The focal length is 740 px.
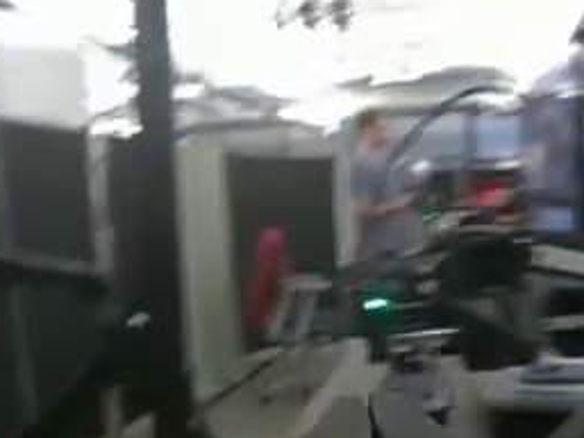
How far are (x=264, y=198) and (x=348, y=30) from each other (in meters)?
1.219

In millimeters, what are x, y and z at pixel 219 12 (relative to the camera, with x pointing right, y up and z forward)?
(-470, 1328, 4911)

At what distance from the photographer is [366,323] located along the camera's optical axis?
0.634 metres

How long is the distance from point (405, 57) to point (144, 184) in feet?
14.003

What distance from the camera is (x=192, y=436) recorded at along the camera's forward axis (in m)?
0.774

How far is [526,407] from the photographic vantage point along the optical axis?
44.78 inches

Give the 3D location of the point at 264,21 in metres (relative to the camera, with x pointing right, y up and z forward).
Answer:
(-0.175, 1.264, 4.882)

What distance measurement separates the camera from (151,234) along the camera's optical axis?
2.536 ft

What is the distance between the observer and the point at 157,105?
77.0cm

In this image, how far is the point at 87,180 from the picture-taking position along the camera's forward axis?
3.845 meters

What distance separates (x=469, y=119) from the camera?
4.950m

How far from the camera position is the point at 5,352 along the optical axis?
327.4 cm

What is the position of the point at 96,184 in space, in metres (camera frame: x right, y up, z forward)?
(-1.021, 0.172, 3.887)

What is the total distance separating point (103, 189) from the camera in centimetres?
389.7
